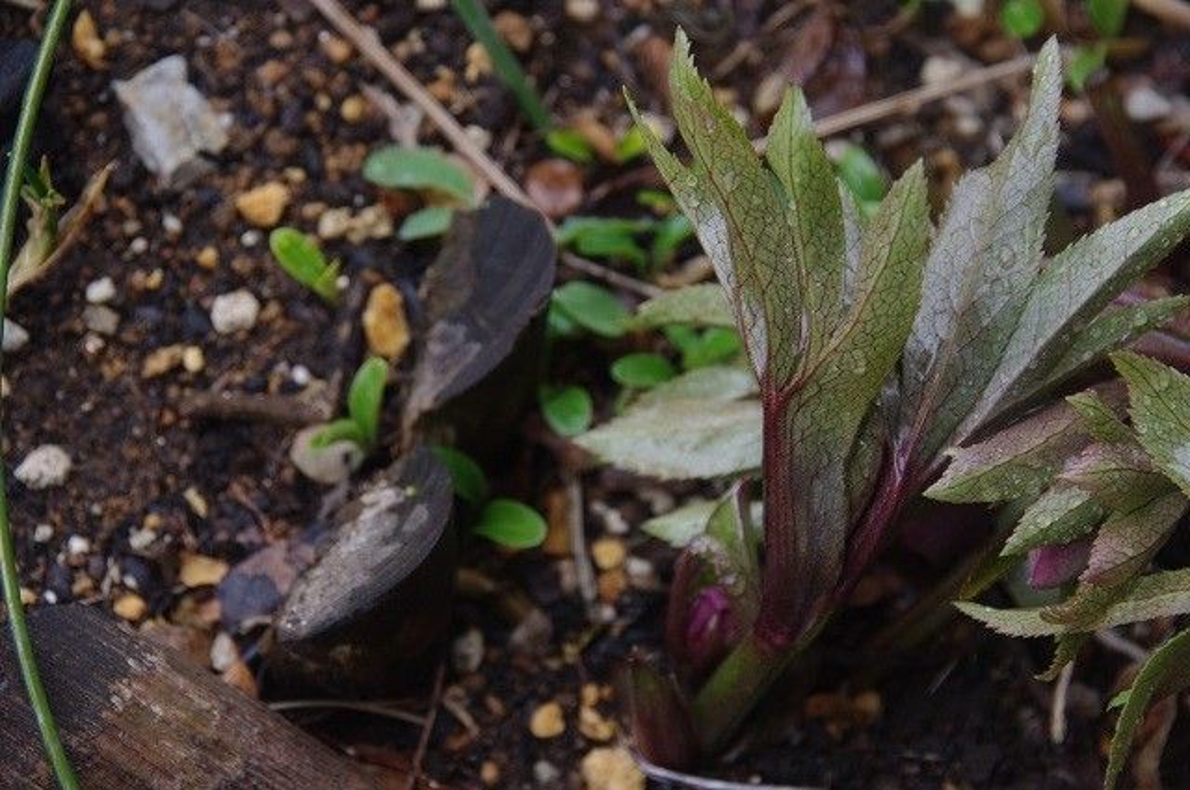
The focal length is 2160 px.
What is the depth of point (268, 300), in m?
0.416
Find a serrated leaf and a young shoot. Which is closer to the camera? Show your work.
Serrated leaf: pixel (980, 277), depth ≈ 33.4 cm
Young shoot: pixel (359, 409), depth ≈ 39.7 cm
Comparison: 33.4 < 39.7
Answer: serrated leaf
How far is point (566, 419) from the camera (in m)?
0.409
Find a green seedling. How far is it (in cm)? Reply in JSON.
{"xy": [491, 510], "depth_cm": 40.2}
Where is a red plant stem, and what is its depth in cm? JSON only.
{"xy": [778, 536], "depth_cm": 34.3}
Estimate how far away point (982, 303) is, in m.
0.334
